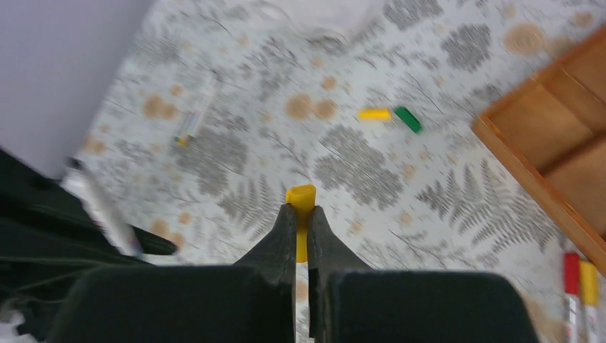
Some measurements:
i need the depth for the green cap near (409, 119)

38.6 cm

Give the 3D distance separating the spot at (380, 84) and the yellow pen cap near (301, 196).

32.2 cm

Distance from camera to the loose yellow cap near (374, 113): does it exceed 80 cm? Answer yes or no.

no

depth from camera for the spot at (437, 255)

36.2 cm

Estimate the depth separation of the spot at (380, 84) relative to the yellow pen cap near (301, 196).

27.7 cm

the depth at the spot at (97, 138)?

58.3 cm

Give me the depth of the spot at (519, 261).

33.4 cm

